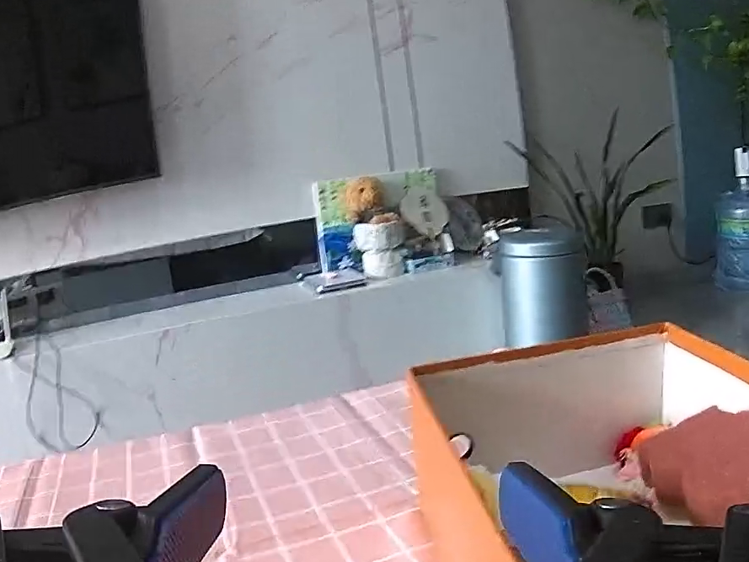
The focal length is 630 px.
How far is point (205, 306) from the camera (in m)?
1.742
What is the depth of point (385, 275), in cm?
182.3
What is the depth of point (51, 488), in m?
0.563
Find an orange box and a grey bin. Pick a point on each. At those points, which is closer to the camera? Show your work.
Orange box: pixel (553, 408), depth ≈ 45.9 cm
Grey bin: pixel (543, 263), depth ≈ 160.9 cm
Depths: 45.9 < 160.9
Answer: orange box
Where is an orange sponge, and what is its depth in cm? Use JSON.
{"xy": [717, 461], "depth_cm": 28.0}
